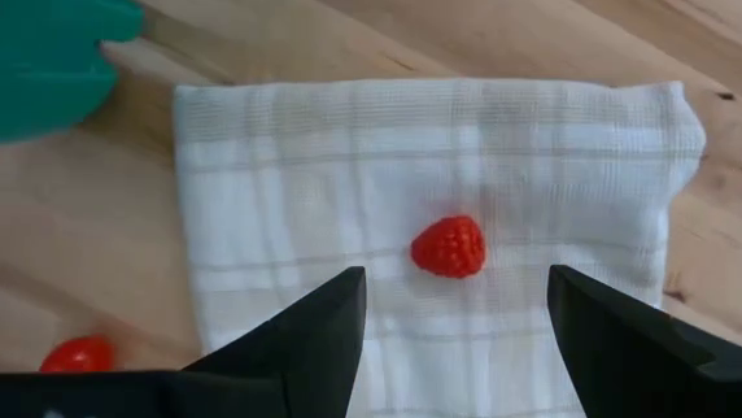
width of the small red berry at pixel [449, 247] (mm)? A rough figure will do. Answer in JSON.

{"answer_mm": 29}

